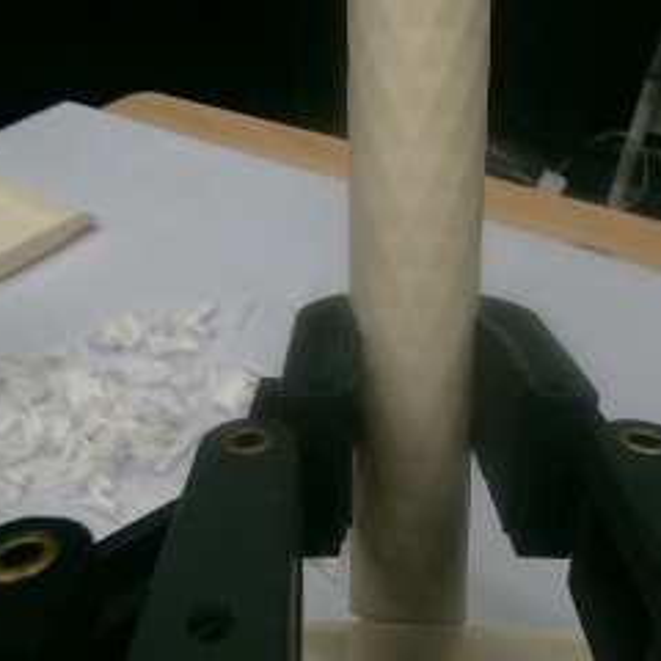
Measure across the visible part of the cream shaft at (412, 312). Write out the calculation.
Actual size ~ 1.9 cm
Opposite edges: (353, 312), (475, 312)
Size in the image = 475 - 353 = 122 px
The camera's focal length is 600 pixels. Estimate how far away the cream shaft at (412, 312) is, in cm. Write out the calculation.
Distance from the camera = focal length * actual size / size in the image = 600 * 1.9 / 122 = 9.3 cm
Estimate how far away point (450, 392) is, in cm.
9.4
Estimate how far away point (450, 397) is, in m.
0.094
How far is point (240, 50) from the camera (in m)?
1.366
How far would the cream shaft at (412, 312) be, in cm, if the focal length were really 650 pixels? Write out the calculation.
Distance from the camera = focal length * actual size / size in the image = 650 * 1.9 / 122 = 10.1 cm
